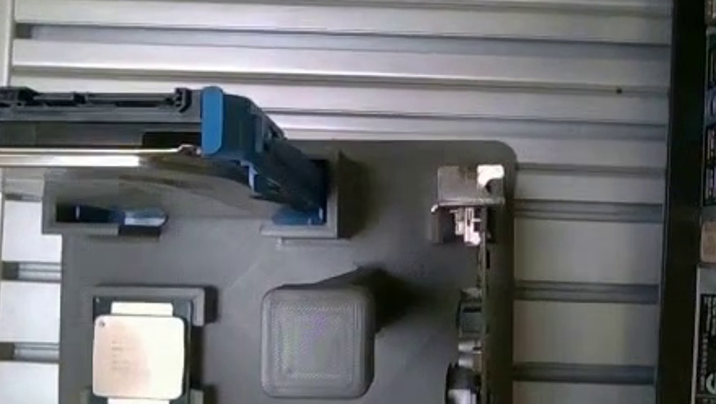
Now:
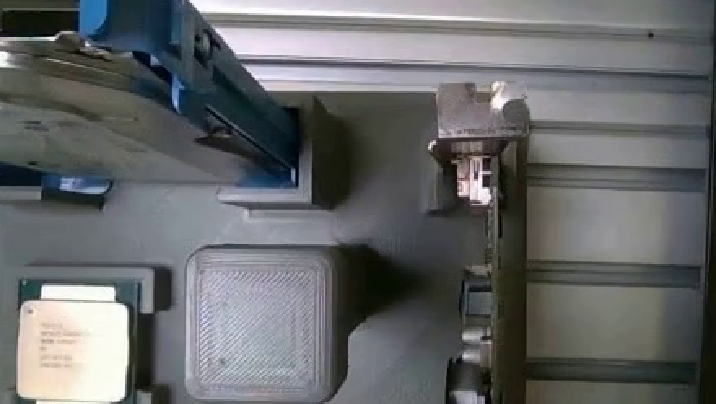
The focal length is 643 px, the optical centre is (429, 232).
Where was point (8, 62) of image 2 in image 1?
[139, 163]
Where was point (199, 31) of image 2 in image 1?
[266, 129]
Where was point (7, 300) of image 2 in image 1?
[83, 315]
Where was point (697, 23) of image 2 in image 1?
[658, 81]
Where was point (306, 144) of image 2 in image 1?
[333, 189]
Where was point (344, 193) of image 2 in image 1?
[361, 224]
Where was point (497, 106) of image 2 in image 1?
[481, 183]
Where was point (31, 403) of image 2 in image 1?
[104, 399]
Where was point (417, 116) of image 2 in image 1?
[422, 160]
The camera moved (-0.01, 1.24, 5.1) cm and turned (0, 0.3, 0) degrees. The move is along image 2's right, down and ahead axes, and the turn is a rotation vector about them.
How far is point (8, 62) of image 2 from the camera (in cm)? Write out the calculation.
Same point in image 1: (139, 163)
Lens distortion: small
Corrected for the turn = (139, 163) rotated by (0, -0.3, 0) degrees = (135, 163)
Shift in x = 135 − 8 = 127 px
Pixels from centre = 135 − 429 = -294 px
Depth = (focal length × move right − pixels from centre × move ahead) ÷ shift = (643 × (-0.01) − (-294) × 5.1) ÷ 127 = (-6.43 − (-1499.4)) ÷ 127 = 1492.97 ÷ 127 = 11.8 cm
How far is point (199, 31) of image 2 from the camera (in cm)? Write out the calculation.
Same point in image 1: (266, 129)
Lens distortion: small
Corrected for the turn = (266, 129) rotated by (0, -0.3, 0) degrees = (262, 129)
Shift in y = 129 − 31 = 98 px
Pixels from centre = 129 − 232 = -103 px
Depth = (focal length × move down − pixels from centre × move ahead) ÷ shift = (643 × 1.24 − (-103) × 5.1) ÷ 98 = (797.32 − (-525.3)) ÷ 98 = 1322.62 ÷ 98 = 13.5 cm
